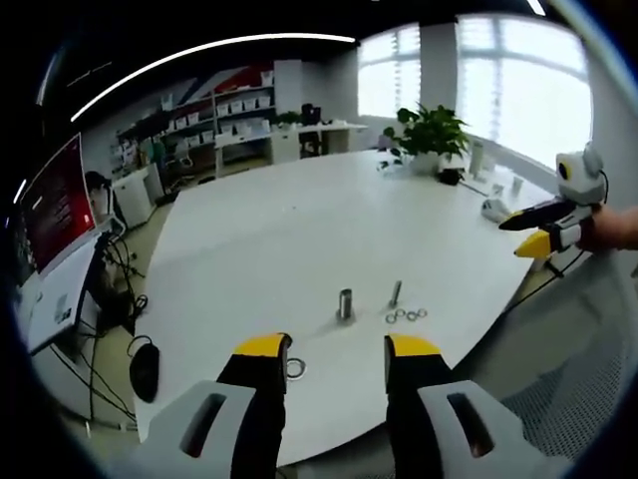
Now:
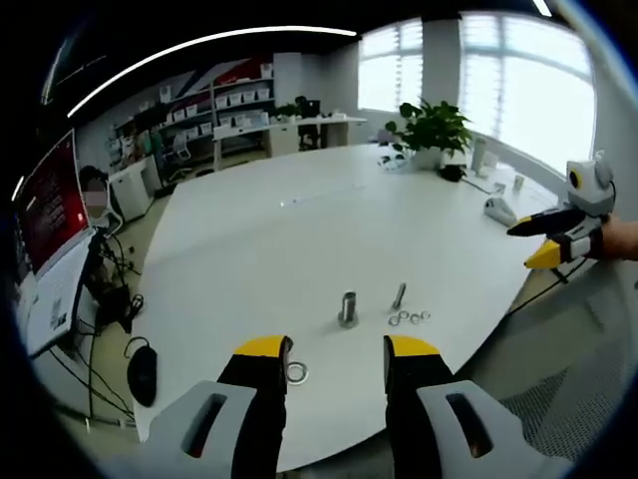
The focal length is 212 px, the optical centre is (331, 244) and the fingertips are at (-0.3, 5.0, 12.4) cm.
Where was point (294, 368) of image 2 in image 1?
[293, 364]
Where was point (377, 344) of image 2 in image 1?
[375, 342]
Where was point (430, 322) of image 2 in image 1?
[426, 320]
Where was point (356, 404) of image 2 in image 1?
[355, 400]
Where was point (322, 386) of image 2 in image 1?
[321, 383]
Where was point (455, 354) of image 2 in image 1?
[451, 349]
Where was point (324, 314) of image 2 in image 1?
[323, 313]
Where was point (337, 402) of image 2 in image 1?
[335, 397]
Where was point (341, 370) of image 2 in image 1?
[339, 366]
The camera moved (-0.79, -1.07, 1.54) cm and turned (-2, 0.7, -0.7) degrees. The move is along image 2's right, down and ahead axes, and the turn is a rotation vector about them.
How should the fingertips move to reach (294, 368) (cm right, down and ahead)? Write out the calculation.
Match in image 1: (293, 364)
Lens distortion: too large to triangulate
Depth ~ 26.0 cm
Right of the camera ~ -5.2 cm
Down from the camera ~ 17.6 cm
From the fingertips = (right, down, depth) - fingertips = (-5.2, 17.6, 26.0) - (-0.3, 5.0, 12.4) = (-4.9, 12.6, 13.6) cm
Would the fingertips close on that exact spot? no
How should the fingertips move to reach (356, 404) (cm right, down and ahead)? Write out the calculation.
Match in image 1: (355, 400)
Lens distortion: too large to triangulate
Depth ~ 21.8 cm
Right of the camera ~ 3.2 cm
Down from the camera ~ 20.9 cm
From the fingertips = (right, down, depth) - fingertips = (3.2, 20.9, 21.8) - (-0.3, 5.0, 12.4) = (3.5, 15.9, 9.4) cm
Would the fingertips close on that exact spot? no
